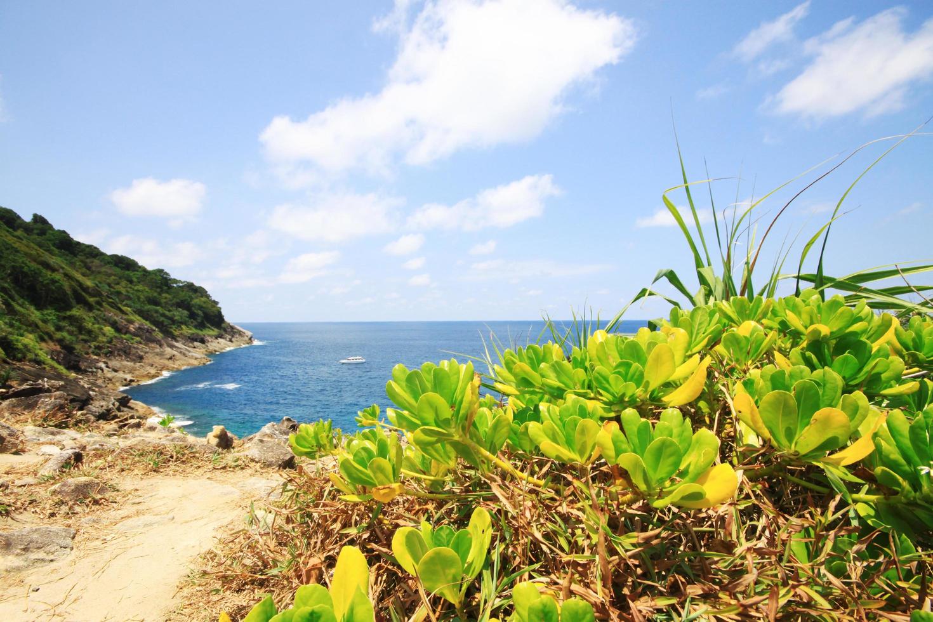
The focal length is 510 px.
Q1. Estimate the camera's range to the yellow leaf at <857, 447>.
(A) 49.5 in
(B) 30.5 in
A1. B

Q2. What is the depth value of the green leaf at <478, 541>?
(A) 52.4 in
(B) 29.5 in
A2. B

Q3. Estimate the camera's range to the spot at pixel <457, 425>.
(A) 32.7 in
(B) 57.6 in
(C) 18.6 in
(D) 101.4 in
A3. A

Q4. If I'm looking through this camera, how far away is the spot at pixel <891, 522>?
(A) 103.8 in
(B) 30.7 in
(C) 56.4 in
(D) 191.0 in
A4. B

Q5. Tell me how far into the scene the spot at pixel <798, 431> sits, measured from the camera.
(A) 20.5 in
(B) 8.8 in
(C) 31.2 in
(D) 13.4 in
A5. C

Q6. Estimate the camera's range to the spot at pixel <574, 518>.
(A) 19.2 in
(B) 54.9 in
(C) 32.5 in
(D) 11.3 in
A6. C

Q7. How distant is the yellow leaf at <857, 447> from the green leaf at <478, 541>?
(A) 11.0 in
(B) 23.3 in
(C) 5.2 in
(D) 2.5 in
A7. B

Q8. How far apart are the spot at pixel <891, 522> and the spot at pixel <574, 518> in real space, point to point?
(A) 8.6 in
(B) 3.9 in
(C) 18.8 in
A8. C

